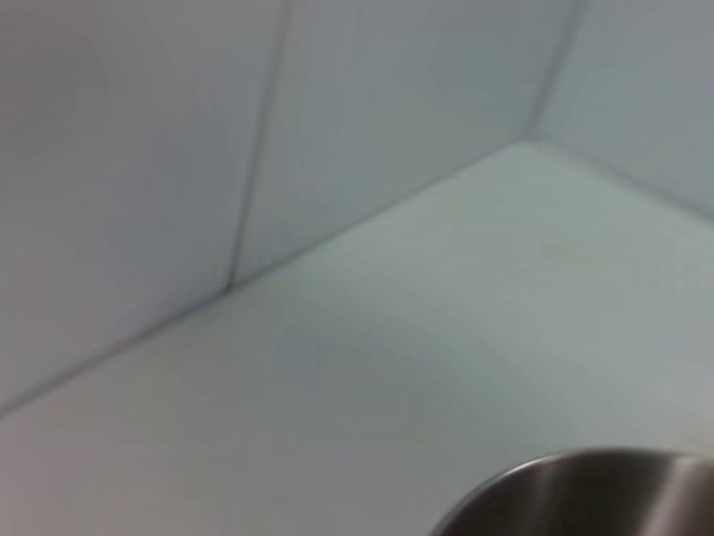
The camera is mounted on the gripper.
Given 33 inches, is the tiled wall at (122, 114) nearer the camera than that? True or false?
True.
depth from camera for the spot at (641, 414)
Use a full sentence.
The z-distance from the camera to the spot at (641, 414) is 19.1 inches.
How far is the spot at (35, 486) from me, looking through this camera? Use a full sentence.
The estimated depth of the spot at (35, 486) from the camera is 14.1 inches.
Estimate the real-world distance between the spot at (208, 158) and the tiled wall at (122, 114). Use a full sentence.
A straight line from the spot at (208, 158) to the tiled wall at (122, 114) would be 2.6 inches long.
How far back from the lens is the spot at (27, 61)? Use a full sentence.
The spot at (27, 61) lies at roughly 11.8 inches from the camera.
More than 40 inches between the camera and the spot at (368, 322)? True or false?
False.
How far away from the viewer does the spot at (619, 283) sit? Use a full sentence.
From where the picture was taken, the spot at (619, 283) is about 23.5 inches away.
